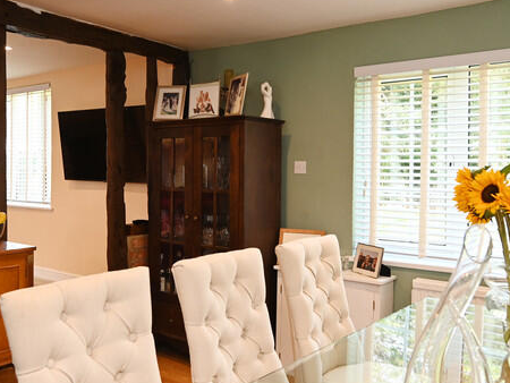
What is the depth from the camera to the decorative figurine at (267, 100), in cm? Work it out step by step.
Opposite edges: (267, 82), (267, 118)
Real size across the line of sight: about 27.0 cm
Size in the image = 118 - 82 = 36 px
Focal length: about 520 px
Distance from the camera = focal length * real size / size in the image = 520 * 27.0 / 36 = 390.0 cm
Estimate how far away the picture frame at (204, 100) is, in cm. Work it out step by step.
Opposite edges: (204, 83), (204, 118)
Real size across the line of sight: about 26.4 cm
Size in the image = 118 - 83 = 35 px
Distance from the camera = focal length * real size / size in the image = 520 * 26.4 / 35 = 392.2 cm
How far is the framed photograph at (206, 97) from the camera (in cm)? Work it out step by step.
Opposite edges: (204, 83), (204, 118)
Real size across the line of sight: about 26.5 cm
Size in the image = 118 - 83 = 35 px
Distance from the camera = focal length * real size / size in the image = 520 * 26.5 / 35 = 393.7 cm
